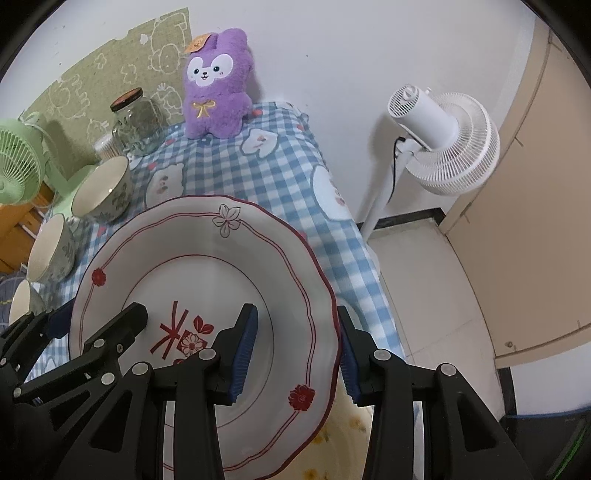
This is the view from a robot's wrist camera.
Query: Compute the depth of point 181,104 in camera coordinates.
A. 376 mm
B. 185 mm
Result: A
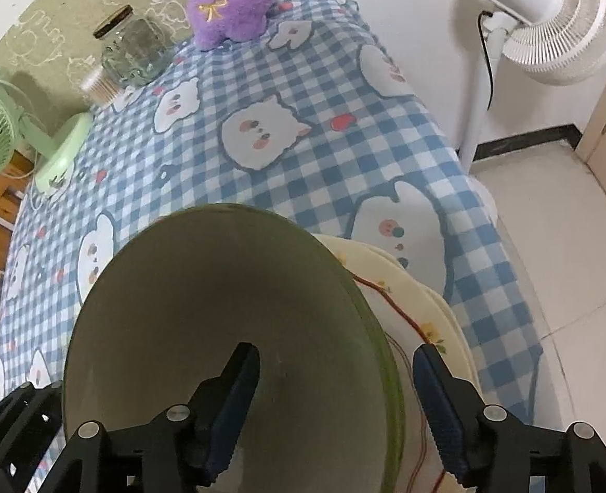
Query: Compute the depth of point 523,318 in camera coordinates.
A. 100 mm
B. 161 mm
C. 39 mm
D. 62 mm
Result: B
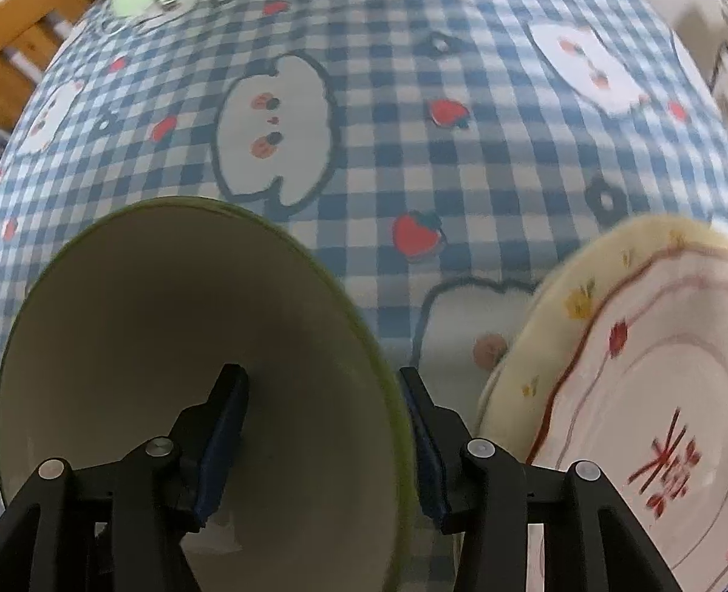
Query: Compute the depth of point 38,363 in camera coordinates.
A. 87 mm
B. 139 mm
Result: A
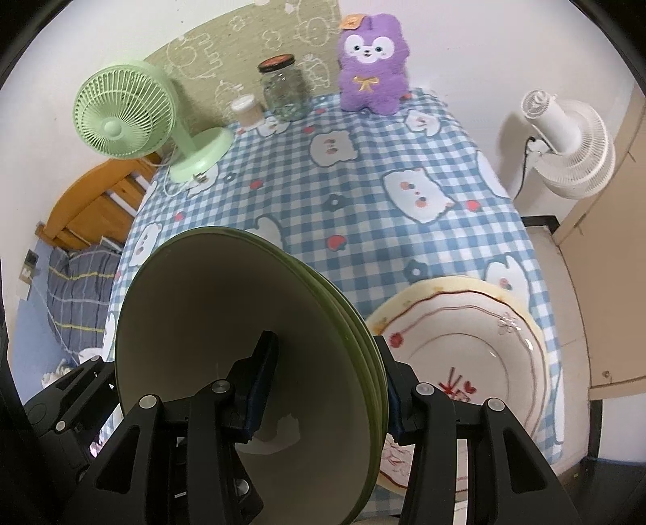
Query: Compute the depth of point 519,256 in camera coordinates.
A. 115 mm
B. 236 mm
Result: B
